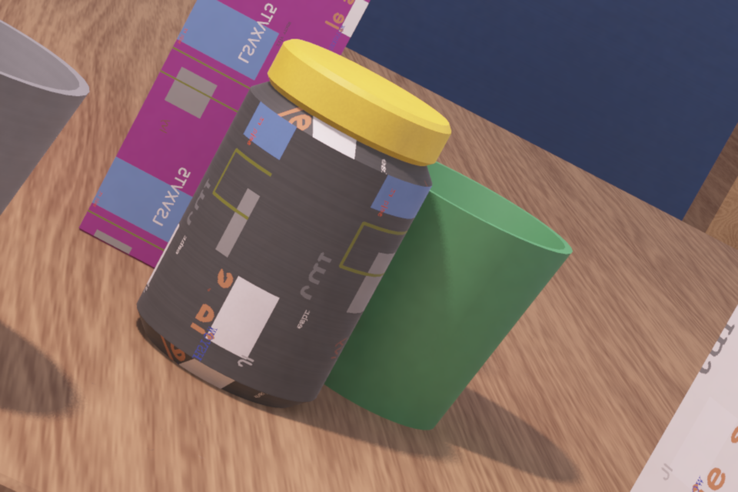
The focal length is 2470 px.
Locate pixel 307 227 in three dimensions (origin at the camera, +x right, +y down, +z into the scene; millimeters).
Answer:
(-19, -6, 775)

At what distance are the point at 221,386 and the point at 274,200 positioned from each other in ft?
0.208

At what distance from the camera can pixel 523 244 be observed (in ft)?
2.767

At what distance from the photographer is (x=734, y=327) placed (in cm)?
77.3

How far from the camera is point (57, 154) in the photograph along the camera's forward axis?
99.5 centimetres

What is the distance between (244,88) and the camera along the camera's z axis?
0.883 meters

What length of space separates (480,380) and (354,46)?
95.20 inches

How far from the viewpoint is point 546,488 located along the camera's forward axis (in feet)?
2.912

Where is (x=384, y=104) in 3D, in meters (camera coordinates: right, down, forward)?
(0.005, -0.044, 0.772)

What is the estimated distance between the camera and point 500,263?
2.769 feet

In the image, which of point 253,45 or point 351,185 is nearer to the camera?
point 351,185

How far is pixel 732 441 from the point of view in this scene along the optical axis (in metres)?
0.759

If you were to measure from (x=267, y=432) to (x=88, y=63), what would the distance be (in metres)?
0.493

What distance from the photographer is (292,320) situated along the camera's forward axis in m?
0.783

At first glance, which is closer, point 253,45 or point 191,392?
point 191,392

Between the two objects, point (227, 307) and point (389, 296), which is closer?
point (227, 307)

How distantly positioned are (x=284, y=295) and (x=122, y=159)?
0.134 meters
